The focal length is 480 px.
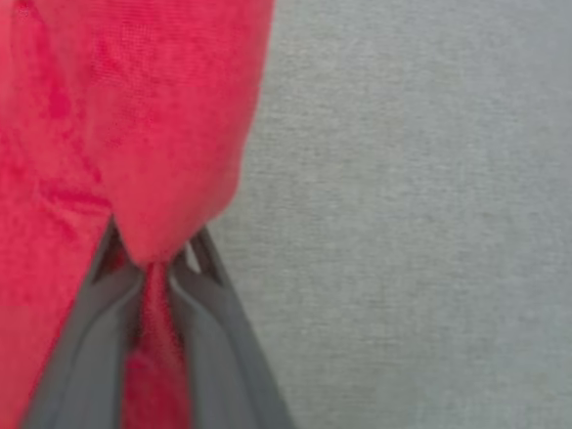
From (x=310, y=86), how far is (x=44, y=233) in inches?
5.54

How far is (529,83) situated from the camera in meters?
0.276

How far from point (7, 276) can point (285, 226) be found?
11.5cm

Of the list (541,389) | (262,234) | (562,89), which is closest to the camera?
(262,234)

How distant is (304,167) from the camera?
220mm

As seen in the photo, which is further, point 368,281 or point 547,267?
point 547,267

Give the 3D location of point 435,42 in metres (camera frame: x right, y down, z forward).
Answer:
(0.072, -0.086, 0.260)

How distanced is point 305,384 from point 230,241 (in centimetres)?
6.5

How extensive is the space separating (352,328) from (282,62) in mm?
121

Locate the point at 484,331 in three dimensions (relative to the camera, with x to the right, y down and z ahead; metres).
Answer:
(0.083, 0.050, 0.240)

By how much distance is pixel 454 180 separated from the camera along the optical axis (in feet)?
0.814

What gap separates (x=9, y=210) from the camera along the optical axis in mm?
136

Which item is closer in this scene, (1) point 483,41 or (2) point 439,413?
(2) point 439,413

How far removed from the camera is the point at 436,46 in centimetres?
25.9

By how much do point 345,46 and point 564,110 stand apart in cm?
12.0

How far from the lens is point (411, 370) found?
0.225m

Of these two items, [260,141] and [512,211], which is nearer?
[260,141]

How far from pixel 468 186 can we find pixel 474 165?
0.43 inches

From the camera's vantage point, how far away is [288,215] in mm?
213

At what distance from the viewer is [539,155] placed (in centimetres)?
26.8

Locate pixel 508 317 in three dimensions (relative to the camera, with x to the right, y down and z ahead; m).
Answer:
(0.095, 0.045, 0.246)

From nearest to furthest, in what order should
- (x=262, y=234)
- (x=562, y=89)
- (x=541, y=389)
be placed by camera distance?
(x=262, y=234) < (x=541, y=389) < (x=562, y=89)

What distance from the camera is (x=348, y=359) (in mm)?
215
